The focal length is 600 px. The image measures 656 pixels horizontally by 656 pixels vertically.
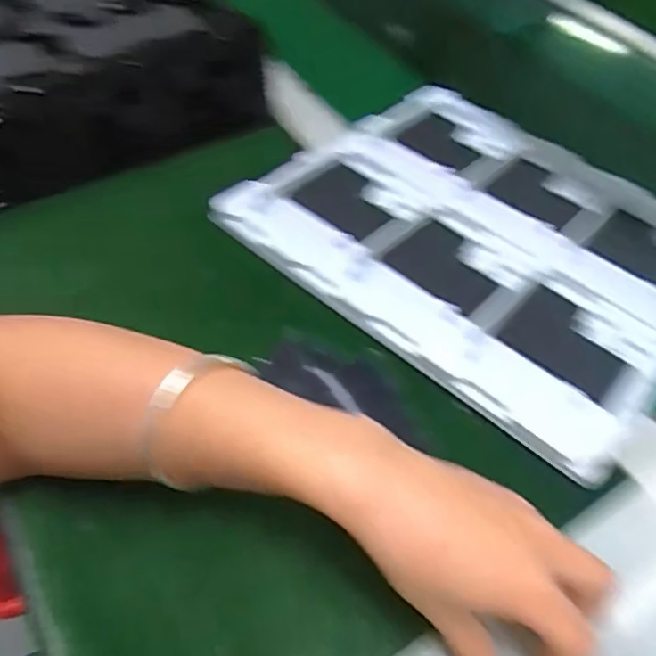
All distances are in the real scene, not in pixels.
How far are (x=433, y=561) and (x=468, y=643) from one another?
0.056 m

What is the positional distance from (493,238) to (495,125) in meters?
0.175

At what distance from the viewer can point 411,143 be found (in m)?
0.537

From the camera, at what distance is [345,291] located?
40.8cm

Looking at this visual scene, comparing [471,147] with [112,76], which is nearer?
[112,76]

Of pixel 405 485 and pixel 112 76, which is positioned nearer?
pixel 405 485

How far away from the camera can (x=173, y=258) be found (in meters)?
0.453

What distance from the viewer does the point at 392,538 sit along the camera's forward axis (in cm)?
24.2

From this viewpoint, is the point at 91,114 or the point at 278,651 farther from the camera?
the point at 91,114

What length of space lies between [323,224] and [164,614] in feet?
0.929

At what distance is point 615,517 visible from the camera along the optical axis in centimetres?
32.0

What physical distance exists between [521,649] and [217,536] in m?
0.160

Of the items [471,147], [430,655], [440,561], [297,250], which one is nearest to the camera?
[440,561]

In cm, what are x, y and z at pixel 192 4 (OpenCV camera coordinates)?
(-12.0, -29.1, 55.4)

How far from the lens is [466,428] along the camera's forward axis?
1.205 feet

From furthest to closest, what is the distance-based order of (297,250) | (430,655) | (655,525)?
(297,250), (655,525), (430,655)

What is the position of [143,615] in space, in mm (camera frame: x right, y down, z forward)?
(-87, 137, 295)

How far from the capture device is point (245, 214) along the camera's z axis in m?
0.454

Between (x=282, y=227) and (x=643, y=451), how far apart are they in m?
0.290

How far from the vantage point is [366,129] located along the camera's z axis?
0.545 metres

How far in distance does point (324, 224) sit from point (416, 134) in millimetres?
151

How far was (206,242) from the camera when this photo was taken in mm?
457

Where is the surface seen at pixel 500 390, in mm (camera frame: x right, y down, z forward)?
(108, 39, 364)
